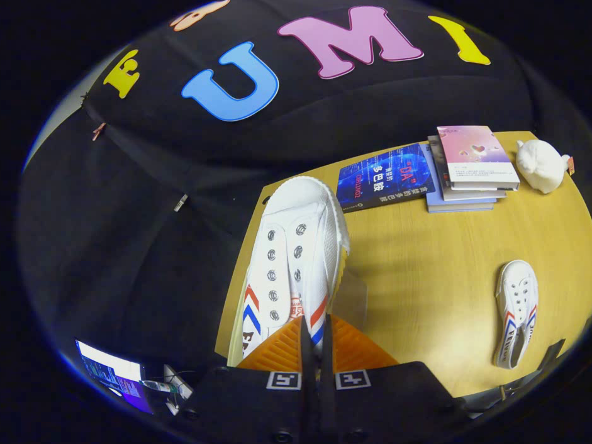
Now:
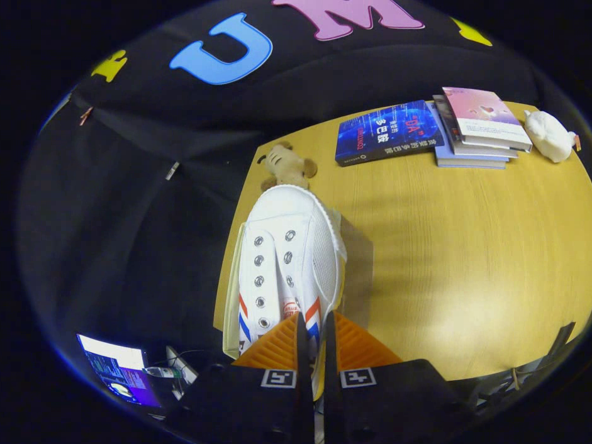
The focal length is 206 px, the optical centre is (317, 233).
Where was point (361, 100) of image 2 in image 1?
[361, 143]
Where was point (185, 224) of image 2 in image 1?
[191, 254]
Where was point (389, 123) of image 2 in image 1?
[385, 170]
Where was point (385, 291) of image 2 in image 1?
[376, 323]
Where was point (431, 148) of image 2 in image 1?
[422, 195]
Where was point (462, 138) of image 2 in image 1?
[451, 184]
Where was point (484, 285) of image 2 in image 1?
[467, 318]
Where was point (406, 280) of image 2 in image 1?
[394, 312]
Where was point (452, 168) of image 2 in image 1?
[442, 213]
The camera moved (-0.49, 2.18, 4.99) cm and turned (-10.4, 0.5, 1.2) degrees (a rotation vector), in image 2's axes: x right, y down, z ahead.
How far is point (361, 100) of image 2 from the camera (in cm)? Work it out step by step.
Match in image 1: (361, 143)
Lens distortion: too large to triangulate
Depth by eye ≈ 55.8 cm
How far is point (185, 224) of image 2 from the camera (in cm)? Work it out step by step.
Match in image 1: (191, 254)
Lens distortion: too large to triangulate
Depth by eye ≈ 86.8 cm
